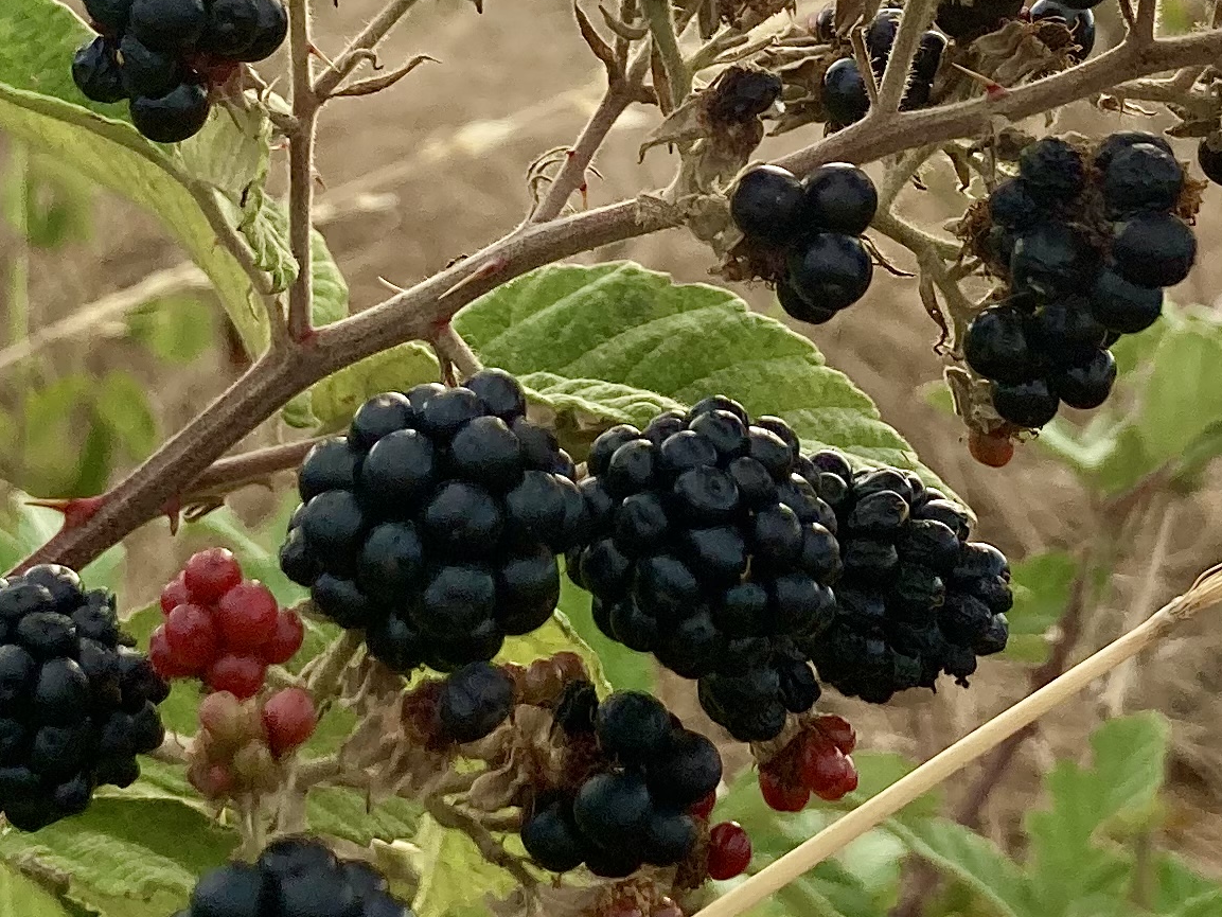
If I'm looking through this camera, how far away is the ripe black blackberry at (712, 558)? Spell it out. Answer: Twenty-four centimetres
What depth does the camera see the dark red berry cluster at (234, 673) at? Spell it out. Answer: Twenty-four centimetres
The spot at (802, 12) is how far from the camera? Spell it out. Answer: Twenty-seven centimetres
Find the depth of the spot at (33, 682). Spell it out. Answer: Twenty-three centimetres
